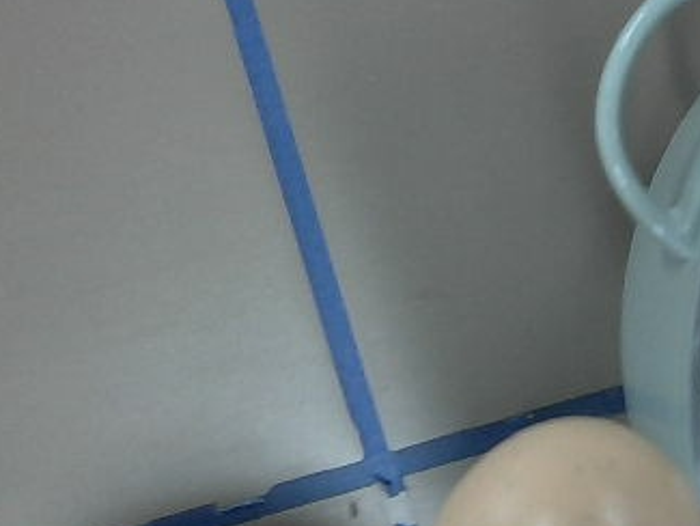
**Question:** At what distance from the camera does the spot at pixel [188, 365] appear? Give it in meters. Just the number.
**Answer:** 0.368

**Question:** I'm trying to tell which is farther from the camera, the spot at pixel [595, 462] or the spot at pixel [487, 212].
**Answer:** spot at pixel [487, 212]

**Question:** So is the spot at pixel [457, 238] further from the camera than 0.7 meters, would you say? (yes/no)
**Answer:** No

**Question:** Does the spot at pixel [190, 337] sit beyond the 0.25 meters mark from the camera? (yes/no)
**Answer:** Yes

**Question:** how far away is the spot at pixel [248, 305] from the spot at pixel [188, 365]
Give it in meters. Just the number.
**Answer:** 0.031

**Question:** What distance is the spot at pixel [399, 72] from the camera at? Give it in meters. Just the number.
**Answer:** 0.347

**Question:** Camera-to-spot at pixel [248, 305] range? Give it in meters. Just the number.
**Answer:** 0.362

